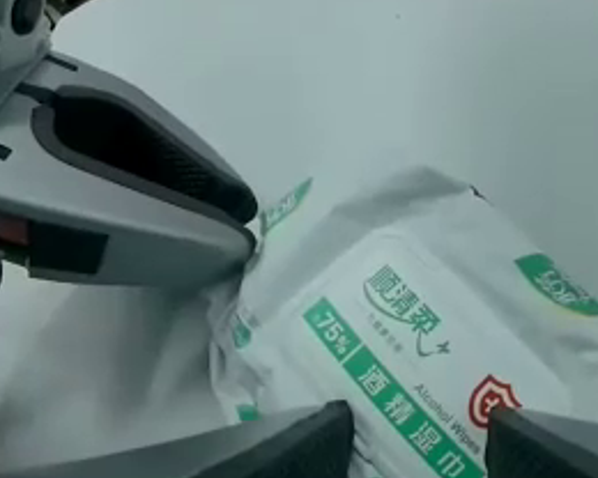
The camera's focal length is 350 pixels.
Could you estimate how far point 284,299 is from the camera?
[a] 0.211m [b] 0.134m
[b] 0.134m

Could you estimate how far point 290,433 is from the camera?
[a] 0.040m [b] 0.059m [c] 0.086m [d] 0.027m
[c] 0.086m

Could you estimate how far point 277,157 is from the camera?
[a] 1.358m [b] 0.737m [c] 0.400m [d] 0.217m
[d] 0.217m

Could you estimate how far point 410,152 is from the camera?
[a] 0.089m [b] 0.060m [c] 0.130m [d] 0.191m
[d] 0.191m

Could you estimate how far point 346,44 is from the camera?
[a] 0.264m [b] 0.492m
[a] 0.264m

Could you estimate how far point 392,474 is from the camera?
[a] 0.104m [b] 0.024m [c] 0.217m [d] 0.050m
[a] 0.104m

